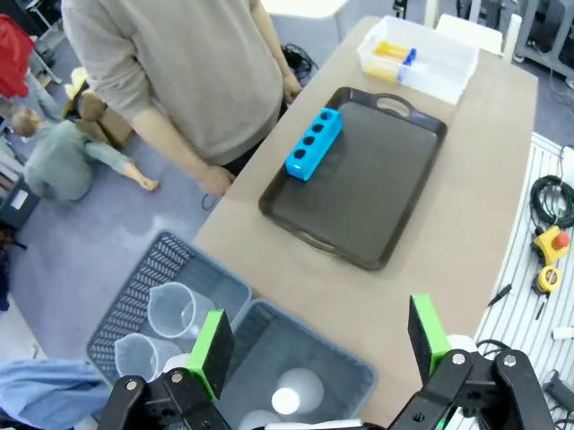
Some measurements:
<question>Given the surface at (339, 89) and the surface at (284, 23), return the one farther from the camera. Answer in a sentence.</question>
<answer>As for the surface at (339, 89) and the surface at (284, 23), the farther away is the surface at (284, 23).</answer>
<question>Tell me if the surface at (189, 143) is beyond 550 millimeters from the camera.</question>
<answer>yes</answer>
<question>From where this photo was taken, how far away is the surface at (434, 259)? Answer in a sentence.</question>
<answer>Looking through the camera, the surface at (434, 259) is about 585 millimeters away.</answer>
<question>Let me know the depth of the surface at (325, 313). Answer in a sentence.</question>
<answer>The depth at the surface at (325, 313) is 585 millimeters.</answer>
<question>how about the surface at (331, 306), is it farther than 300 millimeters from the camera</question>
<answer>yes</answer>
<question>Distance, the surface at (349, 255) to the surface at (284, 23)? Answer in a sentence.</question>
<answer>The Euclidean distance from the surface at (349, 255) to the surface at (284, 23) measures 2469 millimeters.</answer>
